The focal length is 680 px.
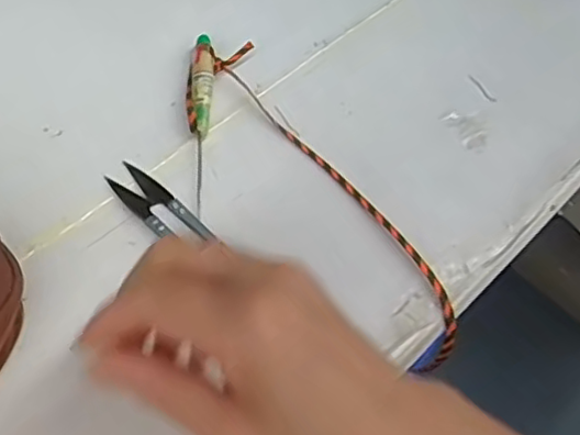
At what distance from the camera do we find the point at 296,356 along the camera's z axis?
228mm

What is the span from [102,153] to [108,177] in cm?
1.7

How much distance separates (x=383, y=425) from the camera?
0.794 ft

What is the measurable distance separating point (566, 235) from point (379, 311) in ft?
2.639

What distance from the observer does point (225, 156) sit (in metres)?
0.377

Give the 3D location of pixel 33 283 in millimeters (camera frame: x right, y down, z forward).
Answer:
(-126, 33, 329)

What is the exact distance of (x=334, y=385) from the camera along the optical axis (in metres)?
0.233

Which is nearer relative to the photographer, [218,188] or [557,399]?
[218,188]

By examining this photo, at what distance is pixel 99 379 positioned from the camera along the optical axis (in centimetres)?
25.6

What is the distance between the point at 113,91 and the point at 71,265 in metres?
0.114

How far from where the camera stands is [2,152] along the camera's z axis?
355 millimetres

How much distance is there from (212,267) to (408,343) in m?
0.142

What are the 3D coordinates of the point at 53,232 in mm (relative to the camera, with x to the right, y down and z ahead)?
(-122, 8, 343)

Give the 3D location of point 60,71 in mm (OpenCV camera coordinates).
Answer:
(-140, -88, 397)

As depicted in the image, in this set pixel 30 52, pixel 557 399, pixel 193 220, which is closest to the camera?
pixel 193 220

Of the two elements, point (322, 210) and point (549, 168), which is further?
point (549, 168)

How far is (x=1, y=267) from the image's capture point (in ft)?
0.904

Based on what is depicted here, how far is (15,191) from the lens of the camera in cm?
34.7

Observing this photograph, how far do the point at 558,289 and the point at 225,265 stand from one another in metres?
1.083

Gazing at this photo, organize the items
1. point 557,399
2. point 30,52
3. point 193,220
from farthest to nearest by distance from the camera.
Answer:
1. point 557,399
2. point 30,52
3. point 193,220

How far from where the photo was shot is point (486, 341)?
1.358 m

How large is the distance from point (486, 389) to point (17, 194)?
47.33 inches
